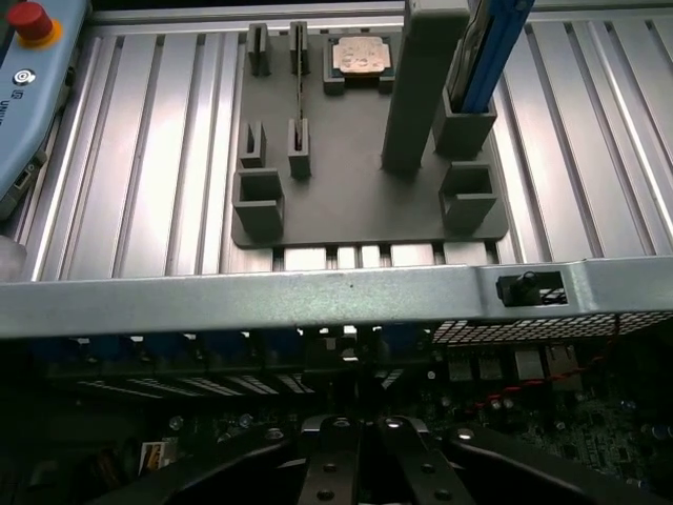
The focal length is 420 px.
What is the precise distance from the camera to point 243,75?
0.377 m

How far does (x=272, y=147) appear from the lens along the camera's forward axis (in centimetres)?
34.3

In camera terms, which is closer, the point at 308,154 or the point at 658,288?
the point at 658,288

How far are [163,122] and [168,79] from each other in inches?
2.02

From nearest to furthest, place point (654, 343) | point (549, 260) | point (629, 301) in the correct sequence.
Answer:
1. point (629, 301)
2. point (654, 343)
3. point (549, 260)

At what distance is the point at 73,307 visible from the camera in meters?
0.117

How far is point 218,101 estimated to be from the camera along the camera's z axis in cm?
37.2

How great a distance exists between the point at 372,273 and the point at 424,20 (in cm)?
15.1

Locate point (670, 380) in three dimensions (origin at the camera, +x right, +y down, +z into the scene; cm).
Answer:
(20.5, 7.5, 25.1)

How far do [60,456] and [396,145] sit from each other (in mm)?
267

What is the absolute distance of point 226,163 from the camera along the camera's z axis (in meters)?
0.345

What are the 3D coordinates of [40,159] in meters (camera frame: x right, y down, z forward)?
(-0.236, -0.079, 0.328)

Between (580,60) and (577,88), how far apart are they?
0.038m

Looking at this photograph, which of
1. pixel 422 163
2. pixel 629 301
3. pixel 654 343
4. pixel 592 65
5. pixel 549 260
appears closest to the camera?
pixel 629 301

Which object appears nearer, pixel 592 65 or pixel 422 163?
pixel 422 163

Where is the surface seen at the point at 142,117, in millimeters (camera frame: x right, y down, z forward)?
(-171, -125, 365)

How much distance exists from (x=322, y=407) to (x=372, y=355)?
0.112 meters

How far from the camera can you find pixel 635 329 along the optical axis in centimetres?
21.9

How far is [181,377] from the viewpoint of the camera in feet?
0.532

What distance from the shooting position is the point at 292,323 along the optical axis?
115mm

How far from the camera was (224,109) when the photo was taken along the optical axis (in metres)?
0.367

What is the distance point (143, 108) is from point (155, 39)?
89 millimetres

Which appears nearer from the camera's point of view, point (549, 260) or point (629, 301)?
point (629, 301)
